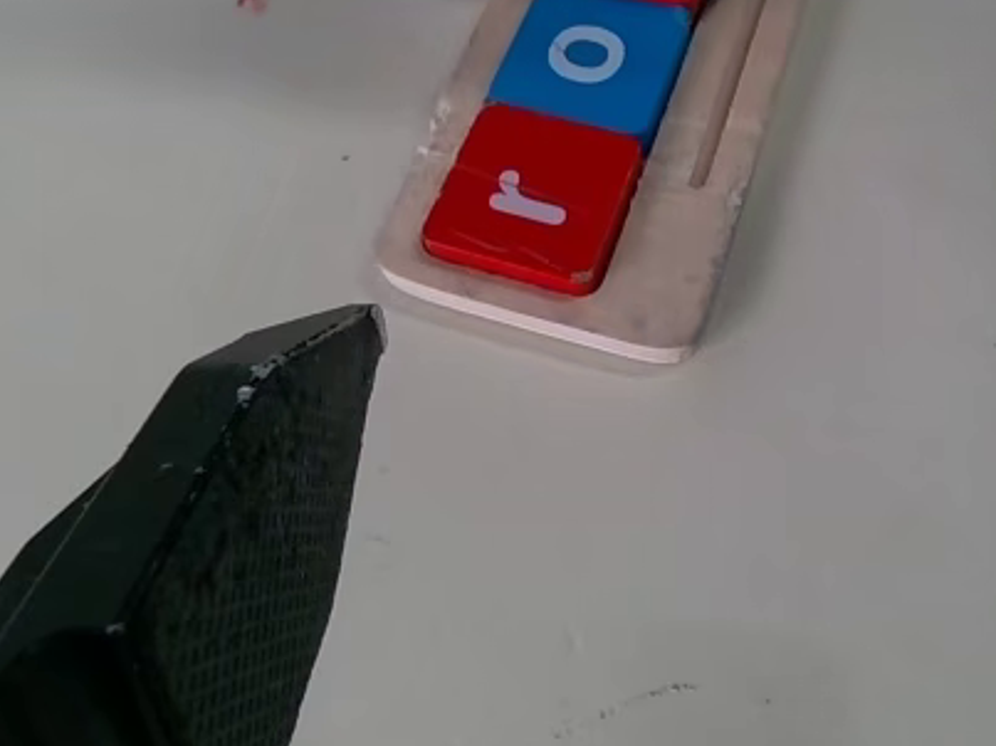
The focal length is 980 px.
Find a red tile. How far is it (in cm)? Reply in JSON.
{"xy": [532, 208], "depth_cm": 16.9}
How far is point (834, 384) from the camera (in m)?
0.164
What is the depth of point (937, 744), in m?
0.134
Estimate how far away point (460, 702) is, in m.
0.140
